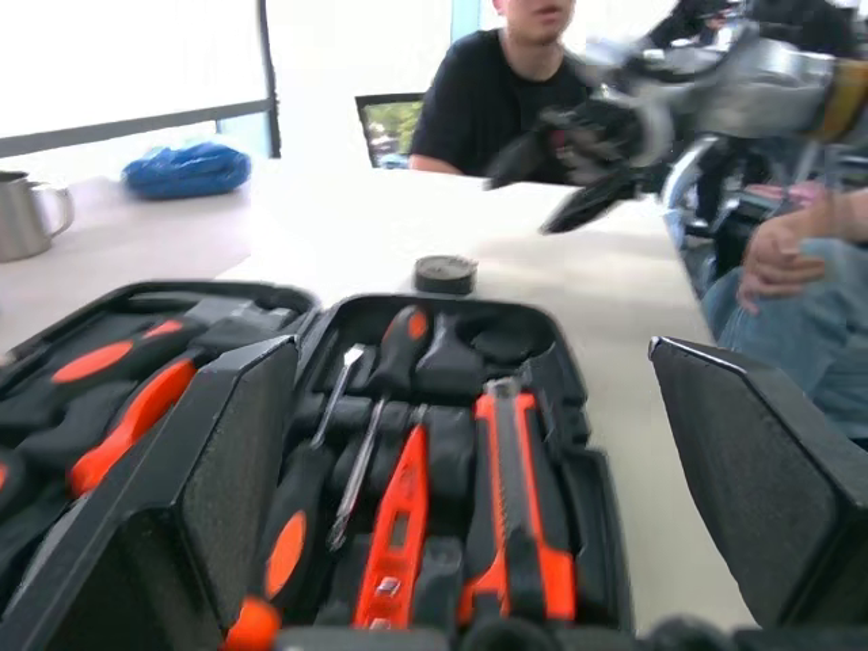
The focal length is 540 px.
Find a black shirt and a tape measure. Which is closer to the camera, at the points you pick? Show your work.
Black shirt: pixel (478, 107), depth ≈ 103.7 cm
Tape measure: pixel (441, 274), depth ≈ 43.2 cm
Depths: 43.2 < 103.7
Closer: tape measure
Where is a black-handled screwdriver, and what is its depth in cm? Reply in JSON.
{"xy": [408, 332], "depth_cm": 31.3}
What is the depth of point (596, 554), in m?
0.184
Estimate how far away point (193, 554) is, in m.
0.061
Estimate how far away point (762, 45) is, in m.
0.356
